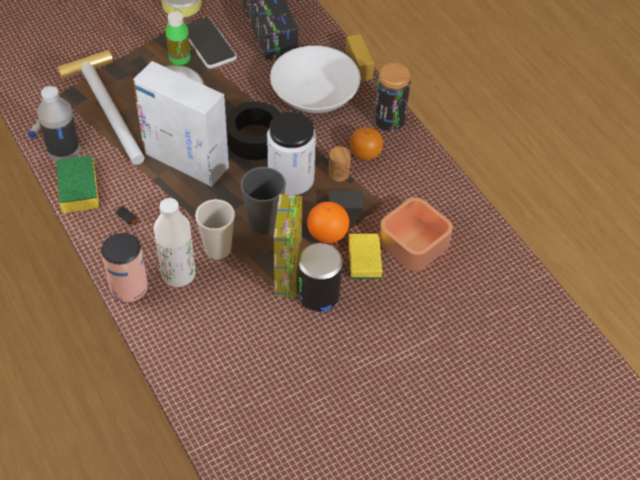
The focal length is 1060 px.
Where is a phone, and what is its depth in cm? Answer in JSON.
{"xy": [209, 43], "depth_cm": 224.4}
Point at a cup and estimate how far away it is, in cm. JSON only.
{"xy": [262, 189], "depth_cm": 194.2}
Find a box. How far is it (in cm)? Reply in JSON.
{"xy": [182, 123], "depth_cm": 191.9}
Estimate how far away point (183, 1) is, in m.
2.283
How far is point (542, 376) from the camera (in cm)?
178.9
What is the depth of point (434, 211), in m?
1.934
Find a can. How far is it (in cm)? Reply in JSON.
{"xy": [124, 267], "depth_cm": 176.9}
